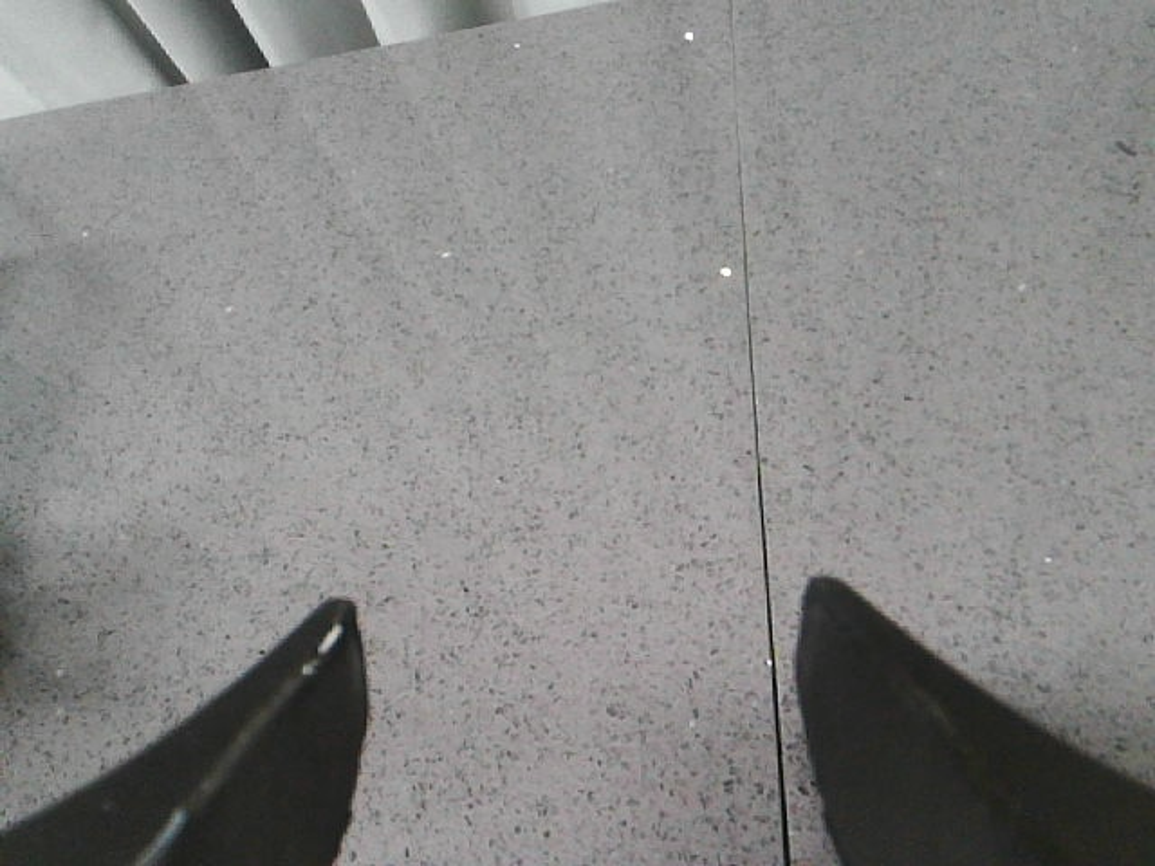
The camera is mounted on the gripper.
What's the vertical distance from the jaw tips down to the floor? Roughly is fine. 204 millimeters
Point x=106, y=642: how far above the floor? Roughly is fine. 0 millimeters
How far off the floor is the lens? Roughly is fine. 316 millimeters
